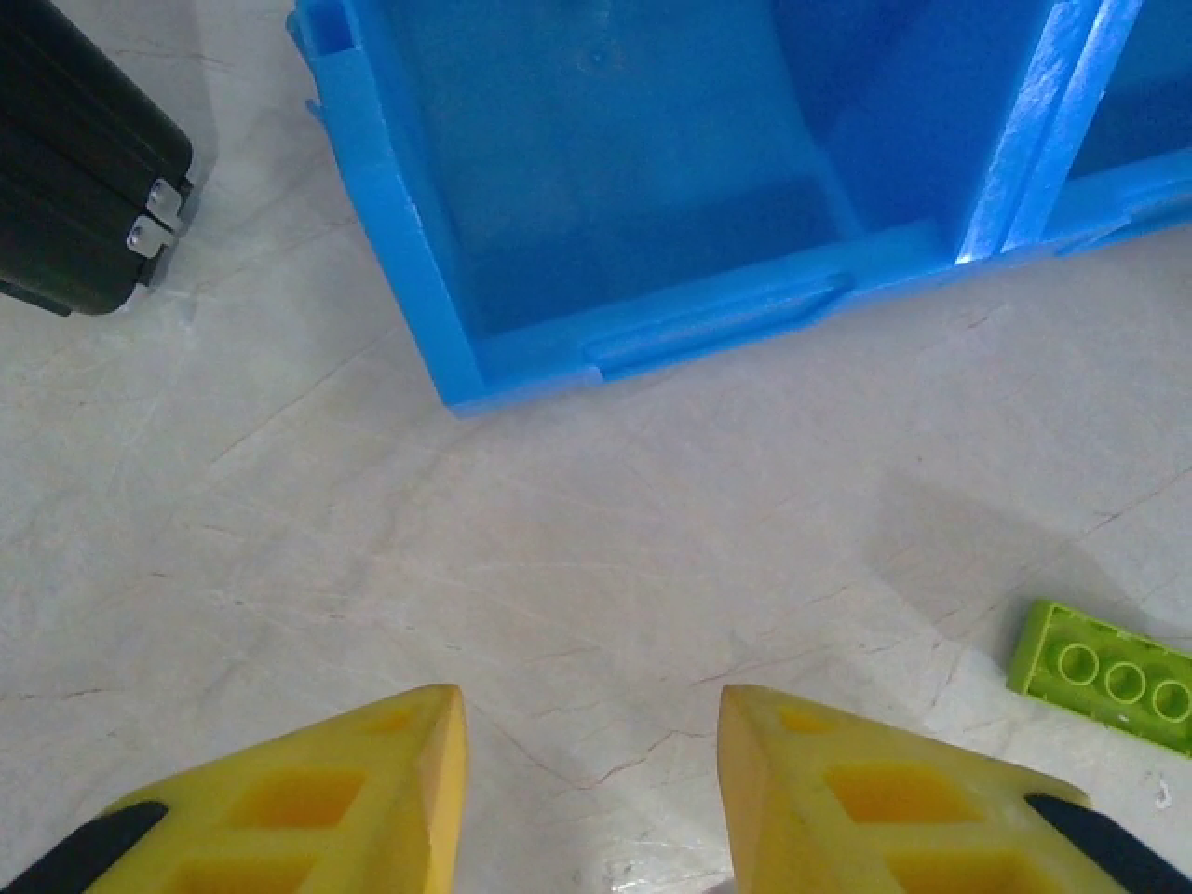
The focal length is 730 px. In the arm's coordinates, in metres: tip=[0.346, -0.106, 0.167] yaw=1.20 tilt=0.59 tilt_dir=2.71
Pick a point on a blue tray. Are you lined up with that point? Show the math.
Blue tray: pixel (606, 190)
Going straight down, the gripper lands at: (571, 617)
Gap right in the image ≈ 0.013 m
Gap up in the image ≈ 0.143 m
Image right, in the arm's axes = (cos(yaw), sin(yaw)) = (cos(1.20), sin(1.20)) = (0.362, 0.932)
Image up, in the arm's axes = (-sin(yaw), cos(yaw)) = (-0.932, 0.362)
Move = gap right * image right + gap up * image up = 0.013 * (0.362, 0.932) + 0.143 * (-0.932, 0.362) = (-0.129, 0.064) m
Target = tip + move = (0.346, -0.106) + (-0.129, 0.064) = (0.217, -0.042) m
Length of the move = sqrt((-0.129)^2 + 0.064^2) = 0.144 m
Lined up (within 0.02 m)? 0.144 >= 0.02, so no
